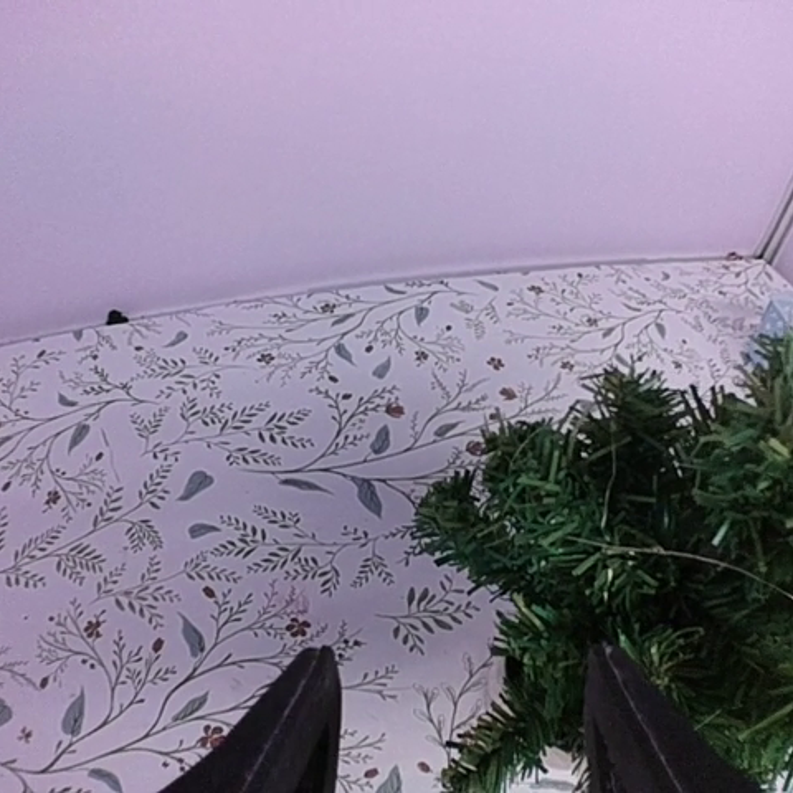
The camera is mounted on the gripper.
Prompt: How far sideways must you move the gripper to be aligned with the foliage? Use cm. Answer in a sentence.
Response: Measured left/right from the fingertips, the foliage sits 7.6 centimetres to the right.

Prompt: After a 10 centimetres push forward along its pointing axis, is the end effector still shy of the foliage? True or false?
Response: false

